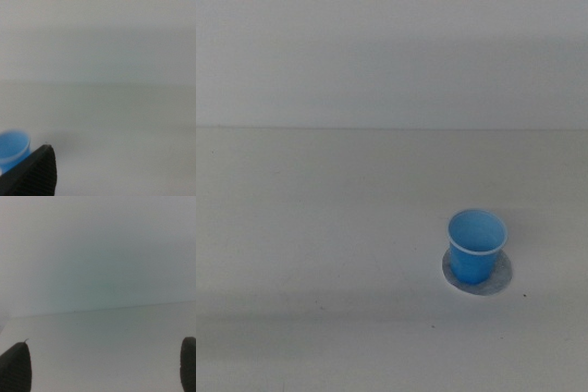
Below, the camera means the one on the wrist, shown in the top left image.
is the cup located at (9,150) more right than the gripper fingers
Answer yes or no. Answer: No
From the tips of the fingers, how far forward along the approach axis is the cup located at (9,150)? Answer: 10.7 inches along the approach axis.
